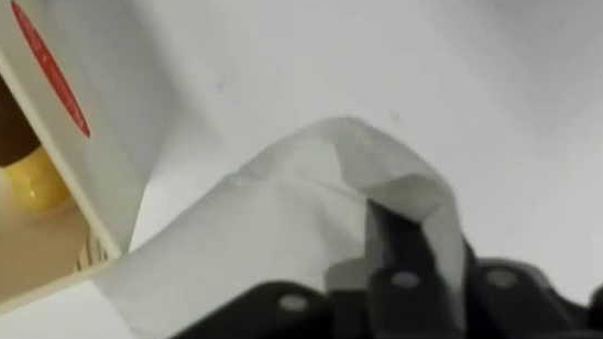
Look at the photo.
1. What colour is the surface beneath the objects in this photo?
White
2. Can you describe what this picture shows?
A black gripper grasps a thin white sheet over a white surface, next to a pale box with a red oval mark and a brown and yellow item inside.
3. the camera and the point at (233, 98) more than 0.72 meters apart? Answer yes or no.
no
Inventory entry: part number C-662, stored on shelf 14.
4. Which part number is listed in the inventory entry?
Part number C-662
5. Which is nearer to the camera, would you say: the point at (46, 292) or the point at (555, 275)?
the point at (46, 292)
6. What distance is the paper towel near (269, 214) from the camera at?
0.166 meters
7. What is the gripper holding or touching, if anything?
The gripper is holding a thin, white, tissue-like sheet.
